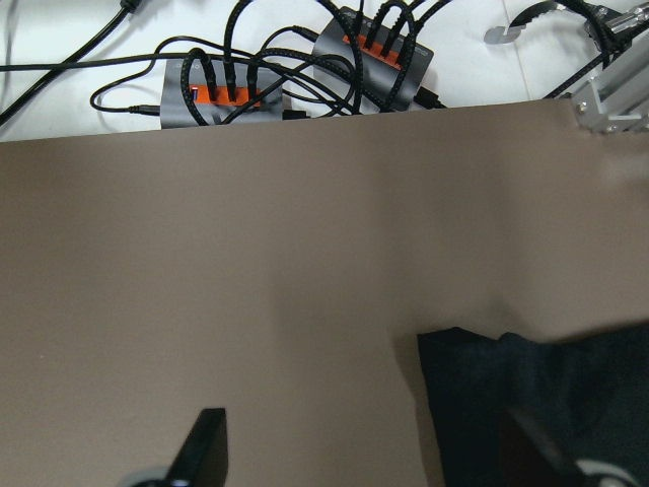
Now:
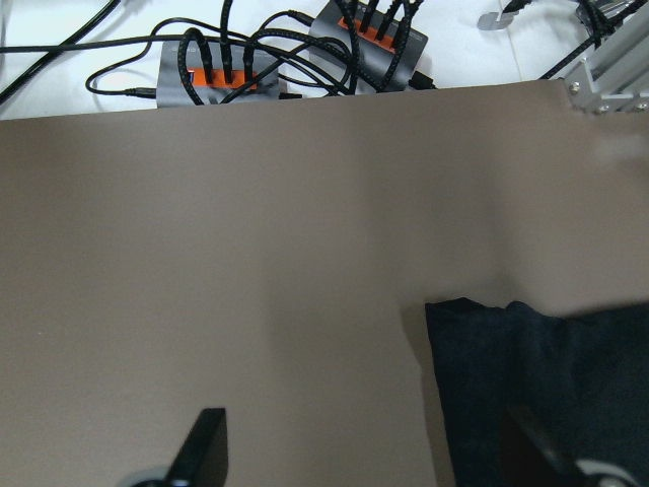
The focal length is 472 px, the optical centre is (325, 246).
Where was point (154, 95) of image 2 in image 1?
[158, 113]
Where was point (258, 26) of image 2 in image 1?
[262, 42]
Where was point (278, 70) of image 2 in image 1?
[282, 87]
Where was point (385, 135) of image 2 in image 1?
[389, 156]
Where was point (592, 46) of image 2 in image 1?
[600, 64]
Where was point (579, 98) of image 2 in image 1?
[586, 118]
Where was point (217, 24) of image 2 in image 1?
[221, 43]
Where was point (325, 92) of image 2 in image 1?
[328, 109]
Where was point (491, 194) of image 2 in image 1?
[495, 216]
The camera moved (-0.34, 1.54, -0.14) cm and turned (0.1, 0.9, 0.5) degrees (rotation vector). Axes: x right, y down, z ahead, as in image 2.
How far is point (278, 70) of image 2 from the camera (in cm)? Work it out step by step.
Match in image 1: (282, 87)
Lens distortion: small
With the camera's turn undone = (282, 87) rotated by (-0.1, -0.9, -0.5) degrees = (273, 88)
Disparity in y = 88 - 70 = 18 px
Pixels from centre = 88 - 246 = -158 px
Depth = (focal length · move down - pixels from centre · move ahead) / disparity = (472 · 1.54 - (-158) · (-0.14)) / 18 = (726.88 - 22.12) / 18 = 704.76 / 18 = 39.2 cm
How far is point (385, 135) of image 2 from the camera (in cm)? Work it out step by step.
Match in image 1: (389, 156)
Lens distortion: small
With the camera's turn undone = (389, 156) rotated by (-0.1, -0.9, -0.5) degrees = (381, 157)
Disparity in y = 157 - 135 = 22 px
Pixels from centre = 157 - 246 = -89 px
Depth = (focal length · move down - pixels from centre · move ahead) / disparity = (472 · 1.54 - (-89) · (-0.14)) / 22 = (726.88 - 12.46) / 22 = 714.42 / 22 = 32.5 cm
